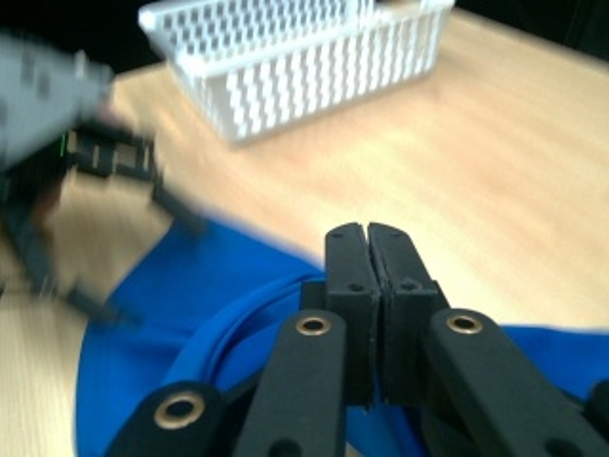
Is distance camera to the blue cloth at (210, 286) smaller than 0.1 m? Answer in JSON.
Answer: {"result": false}
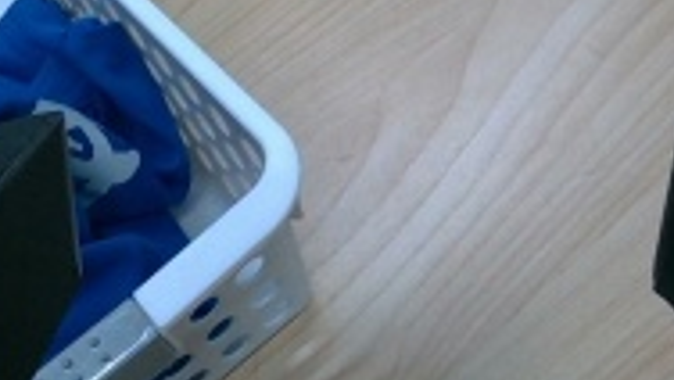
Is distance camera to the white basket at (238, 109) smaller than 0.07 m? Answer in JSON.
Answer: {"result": false}
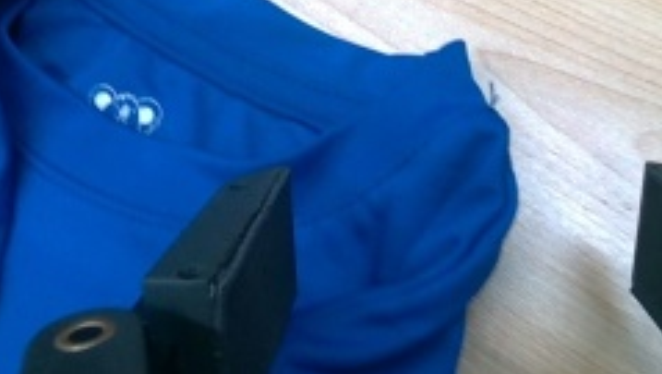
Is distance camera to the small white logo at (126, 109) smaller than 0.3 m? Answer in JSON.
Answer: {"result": true}
